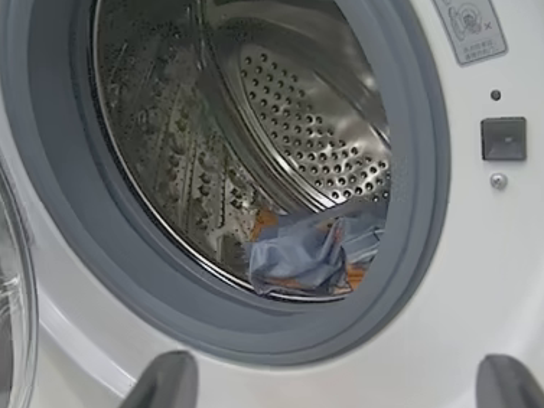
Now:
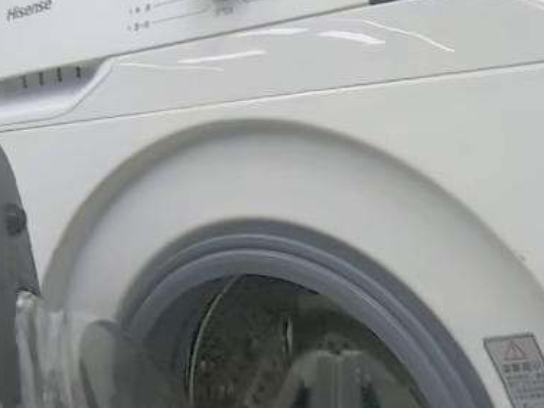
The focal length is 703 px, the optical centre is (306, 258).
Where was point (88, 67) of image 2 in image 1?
out of view
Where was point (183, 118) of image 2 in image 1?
out of view
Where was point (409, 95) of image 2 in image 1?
out of view
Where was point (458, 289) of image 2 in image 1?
out of view
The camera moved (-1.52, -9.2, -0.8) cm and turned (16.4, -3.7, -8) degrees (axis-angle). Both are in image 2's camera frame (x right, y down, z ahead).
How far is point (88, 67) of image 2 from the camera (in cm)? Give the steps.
Same point in image 1: out of view, so can't triangulate
Estimated depth ≈ 46.8 cm
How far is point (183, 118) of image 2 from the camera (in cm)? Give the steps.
Same point in image 1: out of view, so can't triangulate
Estimated depth ≈ 39.8 cm
